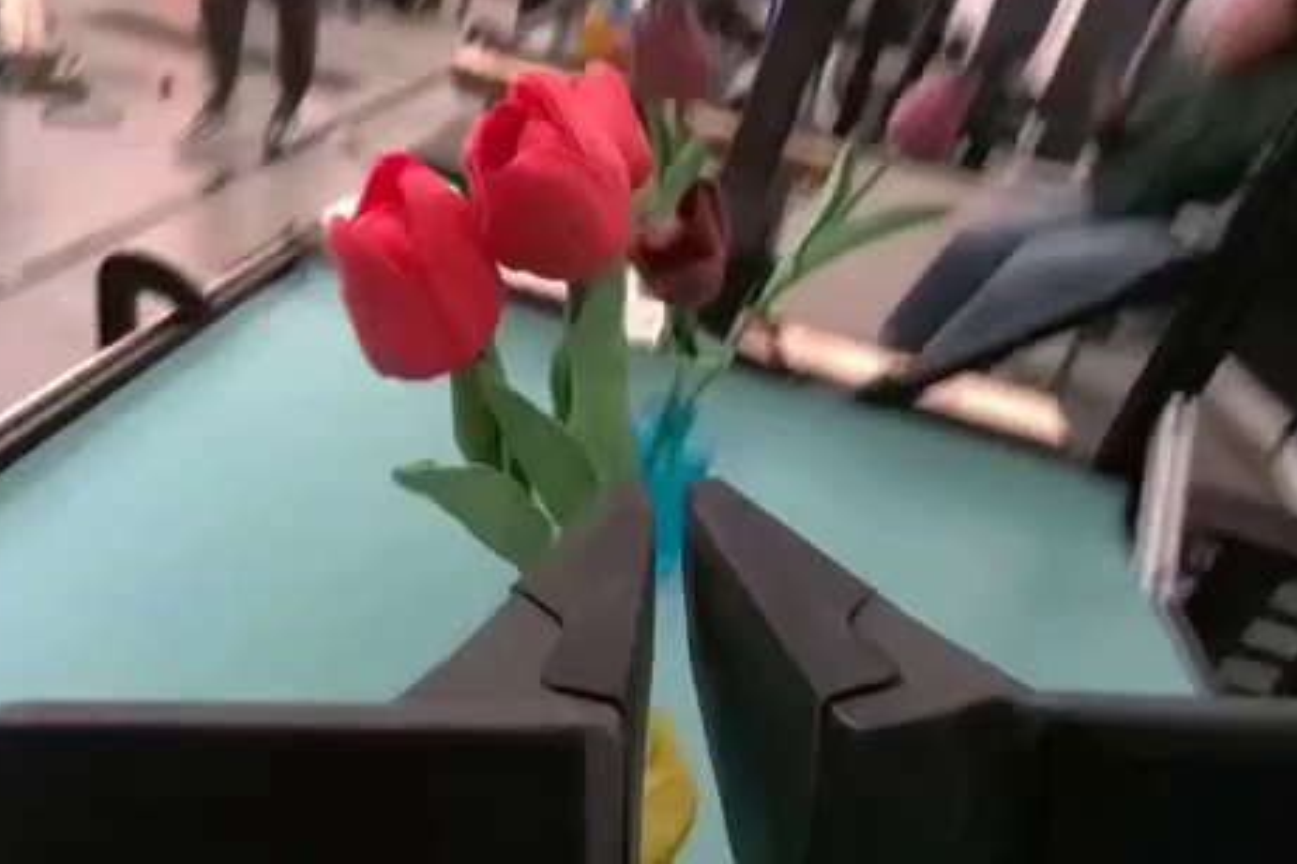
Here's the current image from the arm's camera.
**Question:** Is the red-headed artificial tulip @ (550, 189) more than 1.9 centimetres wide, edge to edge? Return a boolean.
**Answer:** True

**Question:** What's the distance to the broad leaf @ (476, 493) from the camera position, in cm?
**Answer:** 22.9 centimetres.

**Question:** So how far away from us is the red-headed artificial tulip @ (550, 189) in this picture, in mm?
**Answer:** 188 millimetres.

